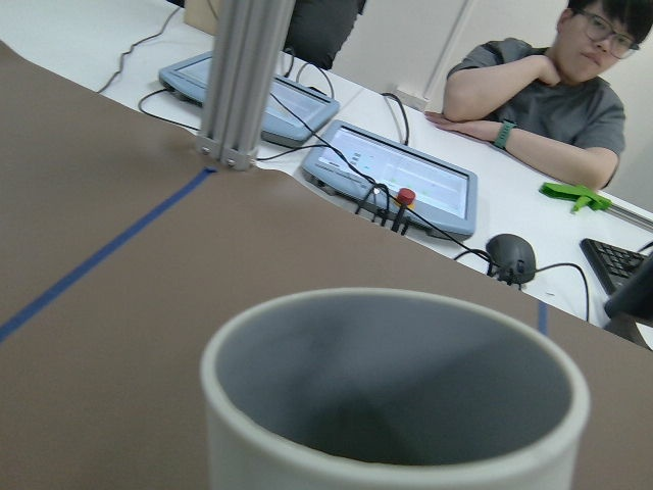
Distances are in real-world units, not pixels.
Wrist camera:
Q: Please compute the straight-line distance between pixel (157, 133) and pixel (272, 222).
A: 19.0 centimeters
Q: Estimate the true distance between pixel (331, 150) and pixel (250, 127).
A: 31.4 centimeters
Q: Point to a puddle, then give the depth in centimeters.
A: I don't see the puddle anywhere in the frame.
